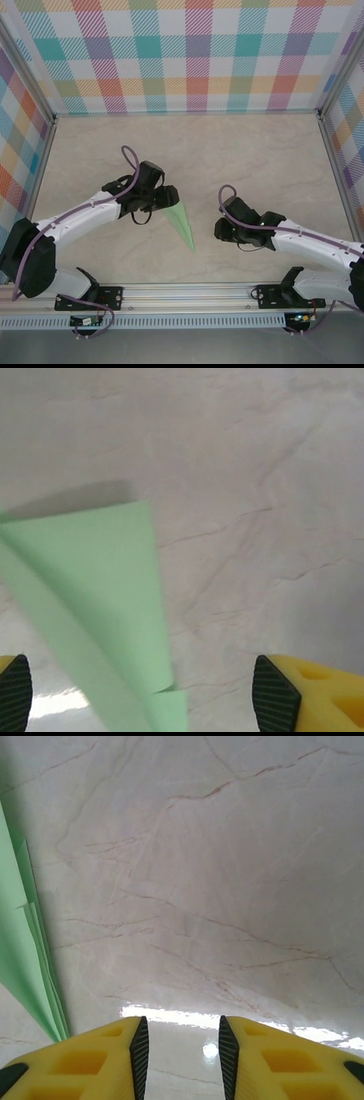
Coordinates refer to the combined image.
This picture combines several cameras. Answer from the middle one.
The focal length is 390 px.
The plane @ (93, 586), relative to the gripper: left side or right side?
left

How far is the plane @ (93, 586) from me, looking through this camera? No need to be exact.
8in

